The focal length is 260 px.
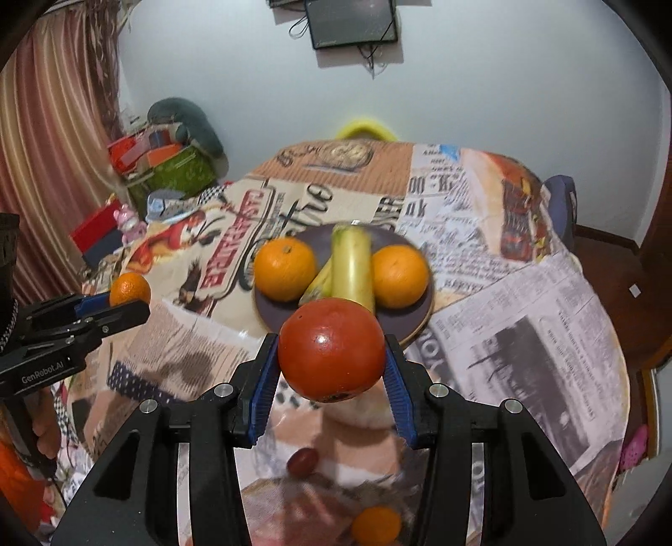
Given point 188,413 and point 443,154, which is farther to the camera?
point 443,154

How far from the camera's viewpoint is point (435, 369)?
0.21m

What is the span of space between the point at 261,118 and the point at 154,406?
1520mm

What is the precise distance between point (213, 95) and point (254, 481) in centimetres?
170.4

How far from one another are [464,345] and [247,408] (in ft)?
0.69

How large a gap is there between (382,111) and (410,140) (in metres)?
0.21

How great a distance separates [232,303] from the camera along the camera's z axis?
285 millimetres

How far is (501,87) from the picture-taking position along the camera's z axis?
2.468 ft

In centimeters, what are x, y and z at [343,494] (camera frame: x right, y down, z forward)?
(1.1, 16.1, 14.4)

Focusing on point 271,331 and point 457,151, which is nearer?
point 271,331

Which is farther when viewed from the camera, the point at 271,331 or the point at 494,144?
the point at 494,144

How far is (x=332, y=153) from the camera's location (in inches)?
21.31

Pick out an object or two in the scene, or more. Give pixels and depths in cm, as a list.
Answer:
- dark round plate [403,326]: 23.2 cm
- glossy red tomato [332,350]: 9.6 cm

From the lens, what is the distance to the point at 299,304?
24.6 cm

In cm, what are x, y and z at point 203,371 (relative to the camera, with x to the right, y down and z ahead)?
(-12.7, 9.4, 22.9)

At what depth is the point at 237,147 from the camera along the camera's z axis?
1380 millimetres

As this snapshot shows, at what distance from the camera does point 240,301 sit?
0.29 metres

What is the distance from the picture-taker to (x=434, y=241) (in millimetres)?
335
